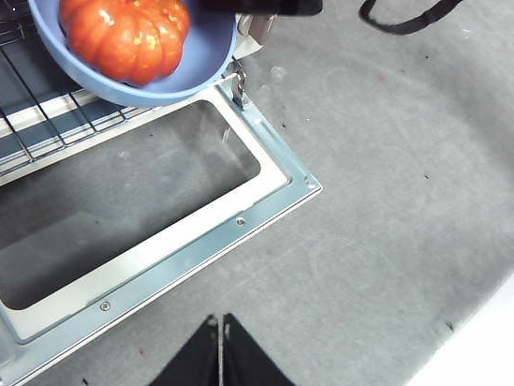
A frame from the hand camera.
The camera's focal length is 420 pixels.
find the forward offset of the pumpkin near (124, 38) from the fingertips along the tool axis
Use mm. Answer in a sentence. Along the gripper's pointing direction, the pumpkin near (124, 38) lies ahead of the fingertips by 187 mm.
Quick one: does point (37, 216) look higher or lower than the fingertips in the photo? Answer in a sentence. In the photo, point (37, 216) appears higher than the fingertips.
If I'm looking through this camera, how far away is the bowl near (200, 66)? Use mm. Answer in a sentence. The range from the camera to the bowl near (200, 66) is 312 mm.
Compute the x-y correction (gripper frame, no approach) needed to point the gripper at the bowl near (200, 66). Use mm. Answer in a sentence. To line the gripper up with the bowl near (200, 66) in its own frame, it should move 16 mm left and 71 mm up.
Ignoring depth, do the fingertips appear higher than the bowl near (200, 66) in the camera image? No.
